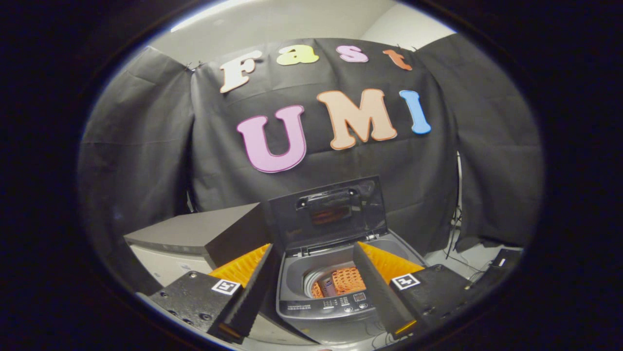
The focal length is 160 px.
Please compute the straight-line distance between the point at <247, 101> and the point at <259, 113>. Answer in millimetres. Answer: 109 mm
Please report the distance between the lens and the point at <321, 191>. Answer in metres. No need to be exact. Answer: 0.45 m
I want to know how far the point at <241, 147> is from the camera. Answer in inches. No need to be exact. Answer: 25 in
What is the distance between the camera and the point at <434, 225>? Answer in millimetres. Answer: 716 mm
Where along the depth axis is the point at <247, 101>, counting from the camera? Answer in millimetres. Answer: 603 mm
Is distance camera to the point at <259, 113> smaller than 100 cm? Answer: yes
